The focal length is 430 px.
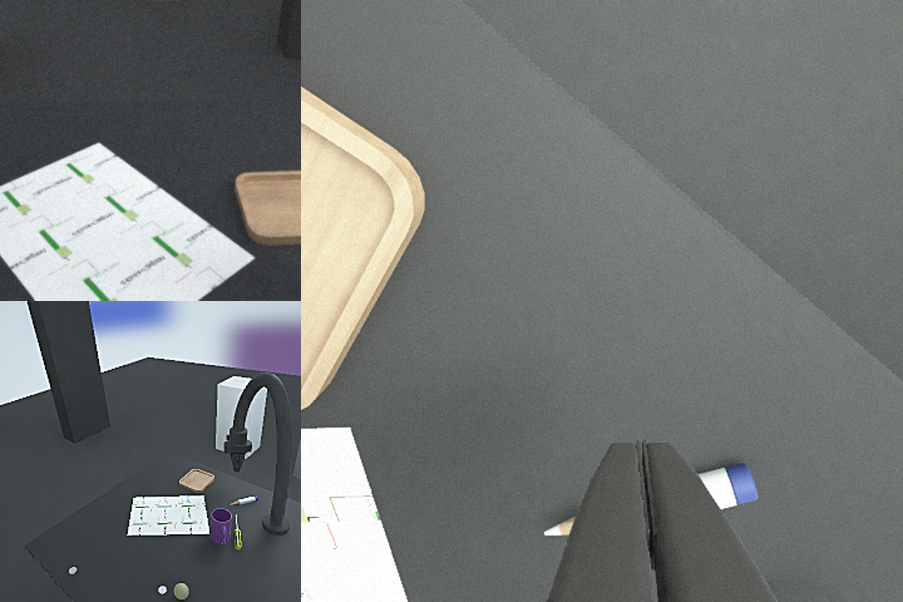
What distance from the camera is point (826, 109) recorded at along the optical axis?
874 millimetres

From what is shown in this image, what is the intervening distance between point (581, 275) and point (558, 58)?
78.8 cm

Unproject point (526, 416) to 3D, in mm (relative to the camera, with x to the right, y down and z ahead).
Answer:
(-39, 58, 218)

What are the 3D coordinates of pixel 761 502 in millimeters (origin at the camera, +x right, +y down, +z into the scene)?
(92, 116, 246)

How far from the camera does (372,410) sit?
0.705ft

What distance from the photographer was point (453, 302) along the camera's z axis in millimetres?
192

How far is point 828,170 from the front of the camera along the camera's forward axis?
0.923 metres

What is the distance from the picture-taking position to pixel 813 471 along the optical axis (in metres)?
0.237

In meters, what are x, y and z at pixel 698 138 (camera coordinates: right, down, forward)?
(0.202, -0.337, 0.891)

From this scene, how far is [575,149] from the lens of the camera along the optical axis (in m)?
0.167

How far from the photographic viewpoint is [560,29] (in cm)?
80.8

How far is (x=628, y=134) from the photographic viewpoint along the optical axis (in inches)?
34.81

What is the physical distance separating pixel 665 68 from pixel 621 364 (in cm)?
80.3

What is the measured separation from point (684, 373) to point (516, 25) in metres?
0.834

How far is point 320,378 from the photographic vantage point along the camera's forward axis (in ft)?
0.631

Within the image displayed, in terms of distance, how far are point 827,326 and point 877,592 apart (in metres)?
0.210

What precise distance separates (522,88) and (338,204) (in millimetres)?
86
